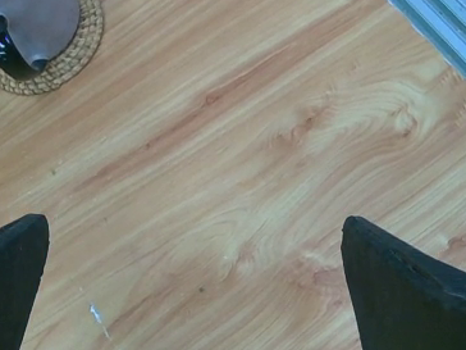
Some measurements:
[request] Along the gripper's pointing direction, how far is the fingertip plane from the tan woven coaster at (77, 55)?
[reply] About 0.222 m.
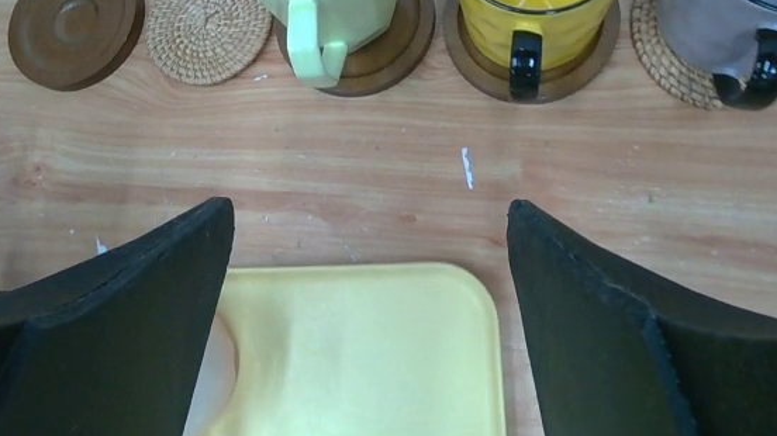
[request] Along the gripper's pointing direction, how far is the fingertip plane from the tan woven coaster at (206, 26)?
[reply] About 0.237 m.
